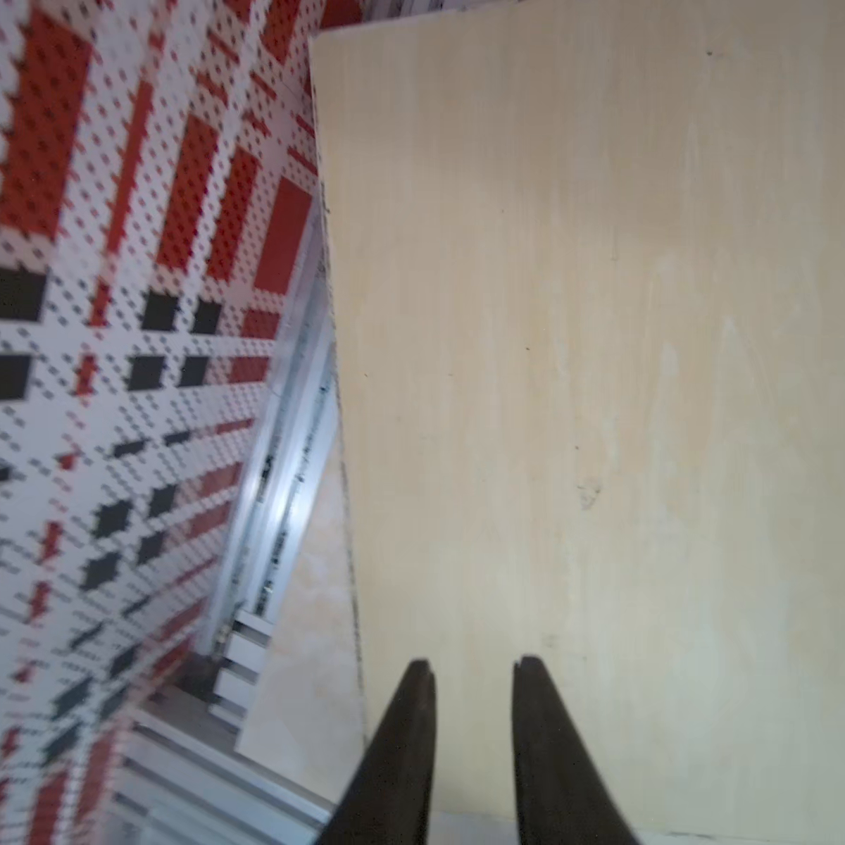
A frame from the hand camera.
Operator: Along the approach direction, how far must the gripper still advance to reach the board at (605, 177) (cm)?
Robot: 22.3 centimeters.
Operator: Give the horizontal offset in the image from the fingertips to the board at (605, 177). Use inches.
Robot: 2.9 inches right.
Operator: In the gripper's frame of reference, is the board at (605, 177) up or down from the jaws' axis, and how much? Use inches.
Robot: 3.2 inches up.
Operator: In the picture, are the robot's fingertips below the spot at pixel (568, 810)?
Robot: No.
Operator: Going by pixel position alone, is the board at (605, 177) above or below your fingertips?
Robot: Above.
